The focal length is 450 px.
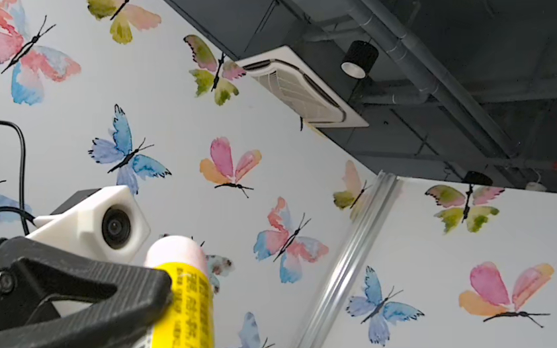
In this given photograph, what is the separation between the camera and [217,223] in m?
0.78

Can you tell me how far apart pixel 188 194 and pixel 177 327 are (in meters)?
0.66

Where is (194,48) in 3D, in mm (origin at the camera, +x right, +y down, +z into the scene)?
(-146, -197, 745)

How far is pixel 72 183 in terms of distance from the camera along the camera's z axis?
0.64 meters

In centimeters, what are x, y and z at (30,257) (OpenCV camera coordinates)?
(-8.2, 2.6, 13.1)

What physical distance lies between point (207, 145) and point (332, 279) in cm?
34.6

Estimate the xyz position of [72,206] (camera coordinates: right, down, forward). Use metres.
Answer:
(-0.107, 0.016, 0.212)

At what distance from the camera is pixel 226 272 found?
797 mm

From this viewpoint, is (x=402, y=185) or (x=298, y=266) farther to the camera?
(x=402, y=185)

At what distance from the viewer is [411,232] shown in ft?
2.87

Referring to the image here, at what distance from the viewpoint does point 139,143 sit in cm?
69.6

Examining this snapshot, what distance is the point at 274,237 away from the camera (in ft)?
2.78

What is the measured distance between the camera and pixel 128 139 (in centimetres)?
68.5

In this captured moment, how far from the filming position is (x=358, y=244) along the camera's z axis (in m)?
0.91

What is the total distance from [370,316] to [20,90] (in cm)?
67.7

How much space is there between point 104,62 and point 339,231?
0.53 m

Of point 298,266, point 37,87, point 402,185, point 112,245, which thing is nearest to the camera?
point 112,245

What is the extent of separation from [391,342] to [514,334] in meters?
0.17

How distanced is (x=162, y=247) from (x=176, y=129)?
611 millimetres

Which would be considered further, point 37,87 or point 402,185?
point 402,185

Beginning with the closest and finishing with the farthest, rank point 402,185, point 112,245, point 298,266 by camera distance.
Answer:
point 112,245, point 298,266, point 402,185

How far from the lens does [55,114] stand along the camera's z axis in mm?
611
